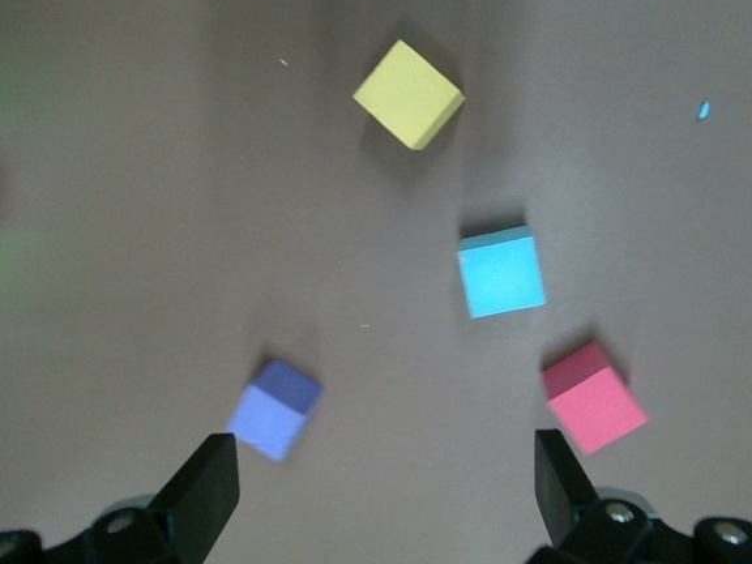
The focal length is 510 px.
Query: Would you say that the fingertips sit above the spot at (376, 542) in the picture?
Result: Yes.
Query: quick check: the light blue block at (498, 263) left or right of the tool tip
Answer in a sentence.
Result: I'd say right.
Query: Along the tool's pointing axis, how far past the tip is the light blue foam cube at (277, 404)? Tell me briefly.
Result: About 29.0 cm.
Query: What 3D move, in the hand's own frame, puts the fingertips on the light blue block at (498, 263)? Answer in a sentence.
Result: The TCP reaches the light blue block at (498, 263) after a tool-frame translation of 7.5 cm to the right, 2.3 cm up and 24.9 cm forward.
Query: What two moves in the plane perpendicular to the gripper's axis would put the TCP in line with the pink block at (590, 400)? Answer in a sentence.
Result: The sideways and vertical offset from the gripper's axis to the pink block at (590, 400) is 15.5 cm to the right and 9.2 cm down.
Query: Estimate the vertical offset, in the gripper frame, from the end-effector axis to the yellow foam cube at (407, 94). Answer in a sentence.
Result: The up/down offset of the yellow foam cube at (407, 94) from the tool axis, in the end effector's frame, is 15.5 cm up.
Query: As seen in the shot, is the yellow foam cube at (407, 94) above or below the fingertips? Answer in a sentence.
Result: In the shot, the yellow foam cube at (407, 94) is above the fingertips.
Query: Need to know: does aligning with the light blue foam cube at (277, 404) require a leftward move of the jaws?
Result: yes
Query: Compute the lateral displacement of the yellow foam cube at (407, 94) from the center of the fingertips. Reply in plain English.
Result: For the yellow foam cube at (407, 94): 0.3 cm to the right.
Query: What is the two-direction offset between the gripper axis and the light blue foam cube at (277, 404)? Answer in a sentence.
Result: To center the light blue foam cube at (277, 404) on the tool axis, the gripper moves 11.9 cm to the left and 11.4 cm down.
